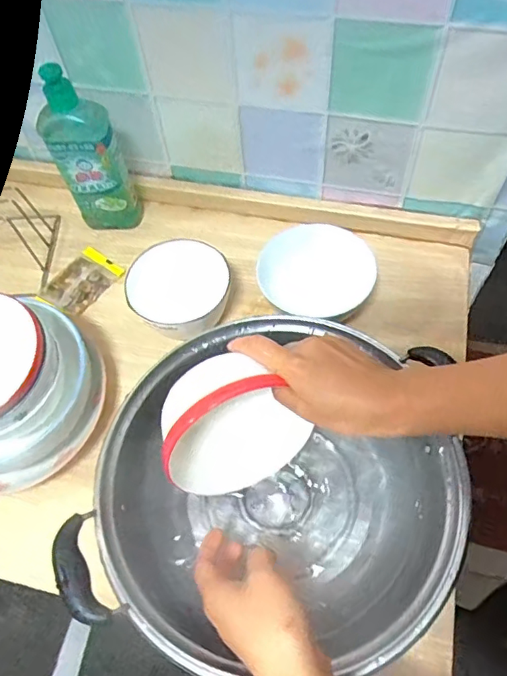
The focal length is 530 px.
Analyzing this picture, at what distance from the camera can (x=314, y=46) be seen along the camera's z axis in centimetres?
50.2

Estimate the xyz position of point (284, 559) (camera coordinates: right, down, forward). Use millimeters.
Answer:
(26, 181, 430)

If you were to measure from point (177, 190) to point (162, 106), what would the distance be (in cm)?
10.8

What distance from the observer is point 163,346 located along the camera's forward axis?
1.952 feet

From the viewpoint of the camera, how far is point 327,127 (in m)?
0.563

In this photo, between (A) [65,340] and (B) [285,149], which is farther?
(B) [285,149]

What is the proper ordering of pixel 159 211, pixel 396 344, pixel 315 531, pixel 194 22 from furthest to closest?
1. pixel 159 211
2. pixel 396 344
3. pixel 194 22
4. pixel 315 531

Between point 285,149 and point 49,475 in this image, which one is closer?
point 49,475

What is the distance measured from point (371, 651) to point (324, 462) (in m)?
0.158

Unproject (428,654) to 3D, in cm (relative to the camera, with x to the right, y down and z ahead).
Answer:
(14.1, 25.5, 42.4)

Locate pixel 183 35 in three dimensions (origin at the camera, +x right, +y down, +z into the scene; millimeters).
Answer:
(-69, -301, 523)

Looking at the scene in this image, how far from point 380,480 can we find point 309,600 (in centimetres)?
11.5

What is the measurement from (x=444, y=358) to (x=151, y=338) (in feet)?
1.052

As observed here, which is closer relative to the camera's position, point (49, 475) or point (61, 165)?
point (49, 475)

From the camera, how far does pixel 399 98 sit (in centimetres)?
51.6

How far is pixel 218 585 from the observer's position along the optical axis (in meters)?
0.338

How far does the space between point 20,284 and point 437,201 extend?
0.512 metres

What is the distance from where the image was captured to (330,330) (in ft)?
1.498

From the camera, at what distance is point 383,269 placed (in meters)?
0.639

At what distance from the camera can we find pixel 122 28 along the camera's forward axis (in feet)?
1.737

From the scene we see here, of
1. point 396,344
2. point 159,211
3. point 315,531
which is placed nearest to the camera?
point 315,531

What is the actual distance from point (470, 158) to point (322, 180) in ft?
0.534

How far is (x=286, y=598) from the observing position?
309 mm
